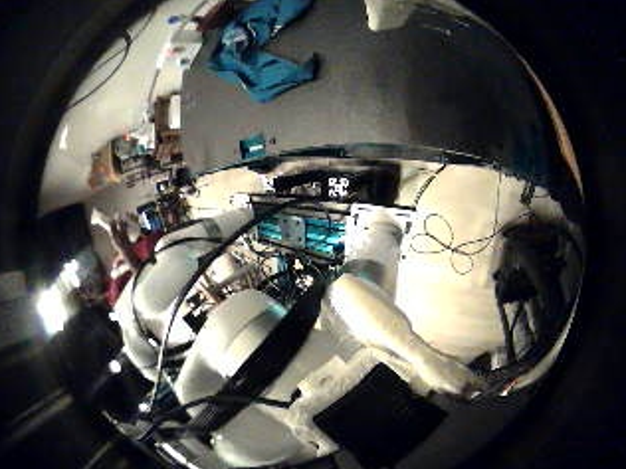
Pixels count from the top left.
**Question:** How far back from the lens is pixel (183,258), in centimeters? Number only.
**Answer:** 28.1

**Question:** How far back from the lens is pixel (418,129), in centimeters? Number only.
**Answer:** 13.6

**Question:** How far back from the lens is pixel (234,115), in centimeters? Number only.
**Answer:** 27.6

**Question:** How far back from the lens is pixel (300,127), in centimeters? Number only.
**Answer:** 21.7

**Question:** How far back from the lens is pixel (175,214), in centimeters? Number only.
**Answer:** 307.4

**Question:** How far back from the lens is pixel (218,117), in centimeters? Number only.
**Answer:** 30.5

